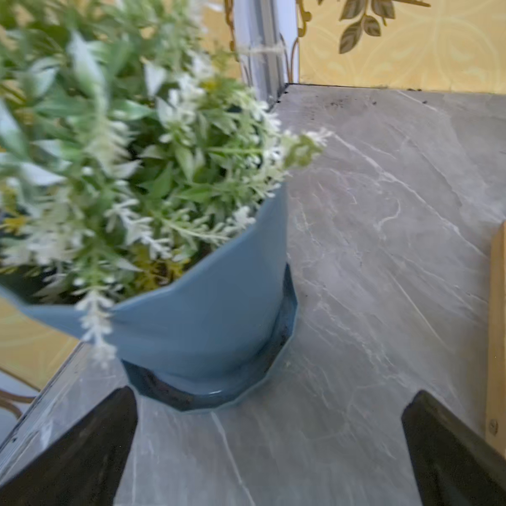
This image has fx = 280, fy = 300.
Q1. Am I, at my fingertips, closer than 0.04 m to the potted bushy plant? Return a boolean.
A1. False

